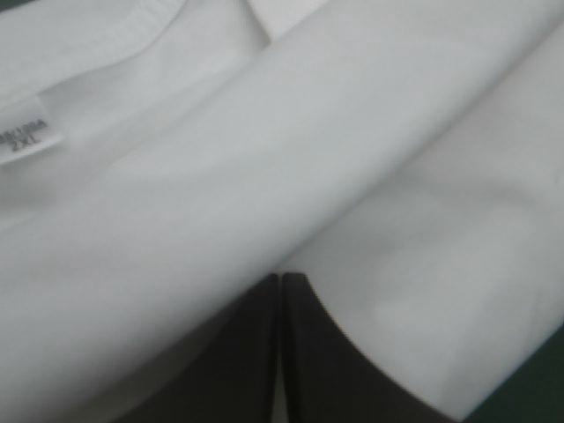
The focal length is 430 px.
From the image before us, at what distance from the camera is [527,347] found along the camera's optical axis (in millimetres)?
152

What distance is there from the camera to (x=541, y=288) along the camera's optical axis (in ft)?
0.512

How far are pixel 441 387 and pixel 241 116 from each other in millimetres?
105

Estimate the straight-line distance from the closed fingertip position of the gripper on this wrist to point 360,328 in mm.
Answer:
30

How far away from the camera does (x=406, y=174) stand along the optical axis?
14.9 cm

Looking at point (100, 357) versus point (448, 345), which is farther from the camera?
point (448, 345)

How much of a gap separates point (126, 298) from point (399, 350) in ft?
0.279

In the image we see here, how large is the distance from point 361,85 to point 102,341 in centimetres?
9.6

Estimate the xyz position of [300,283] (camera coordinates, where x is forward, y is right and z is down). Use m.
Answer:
(0.108, 0.006, 0.023)

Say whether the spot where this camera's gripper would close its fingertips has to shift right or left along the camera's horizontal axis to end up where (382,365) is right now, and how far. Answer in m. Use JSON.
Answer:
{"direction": "right", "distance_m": 0.030}

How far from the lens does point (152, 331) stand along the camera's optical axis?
0.103 meters

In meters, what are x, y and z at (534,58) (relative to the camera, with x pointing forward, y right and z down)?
(0.167, 0.097, -0.050)

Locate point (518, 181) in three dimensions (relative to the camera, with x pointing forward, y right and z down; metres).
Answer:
(0.160, 0.087, -0.003)

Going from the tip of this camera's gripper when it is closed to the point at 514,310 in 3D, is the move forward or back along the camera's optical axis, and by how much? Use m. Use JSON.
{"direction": "forward", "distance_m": 0.032}

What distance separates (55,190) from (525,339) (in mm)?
156

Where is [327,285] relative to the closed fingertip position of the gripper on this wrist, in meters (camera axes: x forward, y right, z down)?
(0.014, 0.013, -0.002)

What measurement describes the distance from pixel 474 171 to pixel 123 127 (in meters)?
0.118

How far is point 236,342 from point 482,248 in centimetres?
10.5

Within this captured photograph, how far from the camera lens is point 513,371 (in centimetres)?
14.9

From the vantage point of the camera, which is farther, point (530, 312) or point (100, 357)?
point (530, 312)

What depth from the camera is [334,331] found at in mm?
86

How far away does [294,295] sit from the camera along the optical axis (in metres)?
0.101

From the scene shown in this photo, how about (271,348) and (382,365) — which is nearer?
(271,348)

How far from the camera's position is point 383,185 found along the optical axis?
5.73 inches

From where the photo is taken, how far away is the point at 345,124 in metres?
0.125
